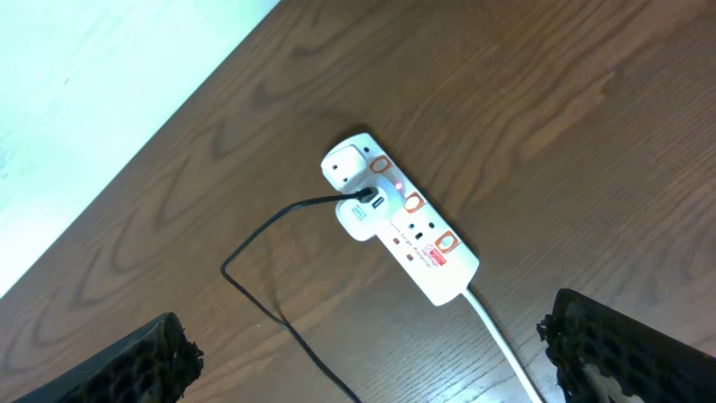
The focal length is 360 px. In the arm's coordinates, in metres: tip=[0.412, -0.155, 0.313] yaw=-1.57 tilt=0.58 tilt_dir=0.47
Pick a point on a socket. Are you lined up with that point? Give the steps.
Socket: at (431, 252)
Going straight down, the gripper lands at: (437, 255)
Error right in the picture ≈ -0.006 m
Error up in the picture ≈ 0.003 m
Picture right, in the arm's axes = (cos(yaw), sin(yaw)) = (cos(-1.57), sin(-1.57)) = (0.001, -1.000)
Picture up, in the arm's axes = (-sin(yaw), cos(yaw)) = (1.000, 0.001)
Move = error right · picture right + error up · picture up = -0.006 · (0.001, -1.000) + 0.003 · (1.000, 0.001) = (0.003, 0.006) m
Goal = tip + move = (0.412, -0.155) + (0.003, 0.006) = (0.415, -0.149) m
Length of the move = √(0.003² + 0.006²) = 0.007 m
Lined up (within 0.02 m)? 0.007 < 0.02, so yes
